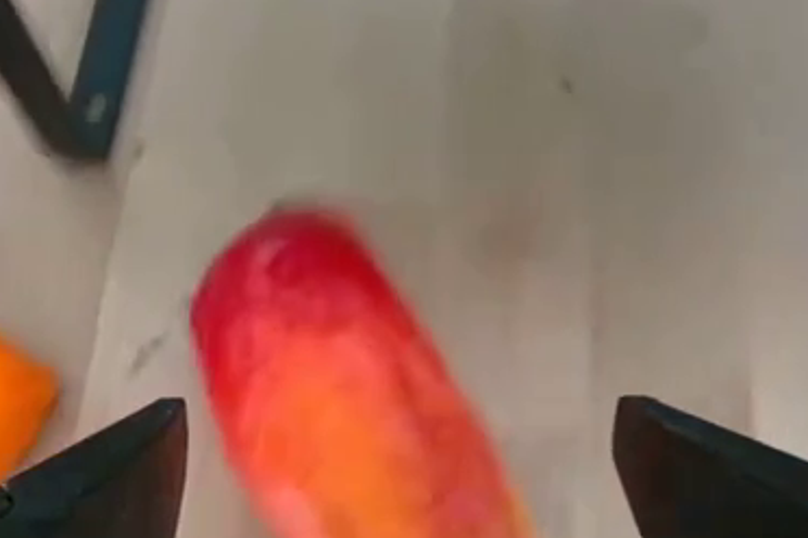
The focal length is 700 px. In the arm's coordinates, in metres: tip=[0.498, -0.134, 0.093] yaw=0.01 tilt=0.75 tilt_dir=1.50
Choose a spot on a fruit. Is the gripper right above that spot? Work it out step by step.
Fruit: pixel (361, 452)
Going straight down, the gripper lands at: (373, 458)
Offset right in the picture ~ -0.002 m
Offset up in the picture ~ 0.002 m
Picture right, in the arm's axes = (cos(yaw), sin(yaw)) = (cos(0.01), sin(0.01)) = (1.000, 0.010)
Picture up, in the arm's axes = (-sin(yaw), cos(yaw)) = (-0.010, 1.000)
Move = offset right * picture right + offset up * picture up = -0.002 * (1.000, 0.010) + 0.002 * (-0.010, 1.000) = (-0.002, 0.002) m
Goal = tip + move = (0.498, -0.134) + (-0.002, 0.002) = (0.496, -0.132) m
Length of the move = sqrt((-0.002)**2 + 0.002**2) = 0.003 m
Lined up (within 0.02 m)? 0.003 < 0.02, so yes
